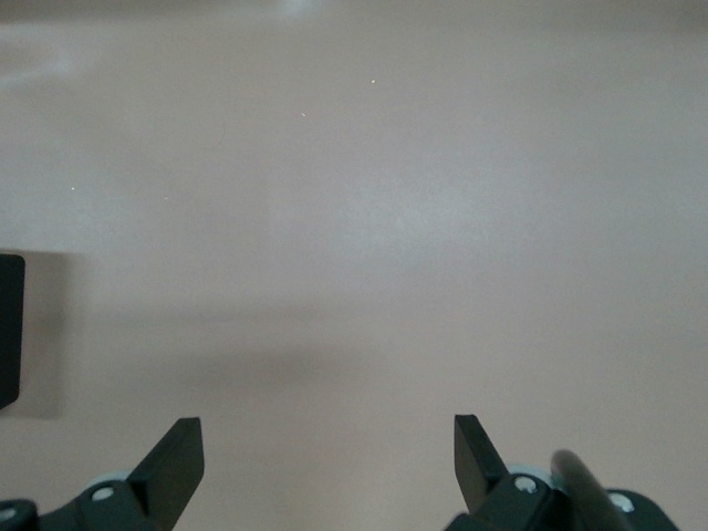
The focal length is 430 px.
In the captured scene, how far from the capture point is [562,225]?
0.657 meters

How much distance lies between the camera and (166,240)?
64.7cm

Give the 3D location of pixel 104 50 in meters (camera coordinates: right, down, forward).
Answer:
(-0.379, -0.326, 0.637)

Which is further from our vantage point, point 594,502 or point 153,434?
point 153,434

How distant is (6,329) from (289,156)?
1.577 ft

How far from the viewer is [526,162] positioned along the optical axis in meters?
0.653

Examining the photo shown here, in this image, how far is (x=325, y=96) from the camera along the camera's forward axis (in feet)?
2.116

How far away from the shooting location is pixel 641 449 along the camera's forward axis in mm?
670

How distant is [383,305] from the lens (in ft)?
2.152

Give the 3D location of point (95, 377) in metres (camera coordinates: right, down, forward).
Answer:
(-0.401, 0.170, 0.651)

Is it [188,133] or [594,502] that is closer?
[594,502]

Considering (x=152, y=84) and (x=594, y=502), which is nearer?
(x=594, y=502)

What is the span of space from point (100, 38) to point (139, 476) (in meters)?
0.736

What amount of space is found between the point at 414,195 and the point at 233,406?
42.6cm

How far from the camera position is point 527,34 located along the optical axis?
0.647 metres

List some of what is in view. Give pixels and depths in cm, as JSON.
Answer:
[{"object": "box", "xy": [9, 333], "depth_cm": 61.7}]

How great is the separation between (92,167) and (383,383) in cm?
55.1

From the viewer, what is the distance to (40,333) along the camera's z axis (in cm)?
64.7
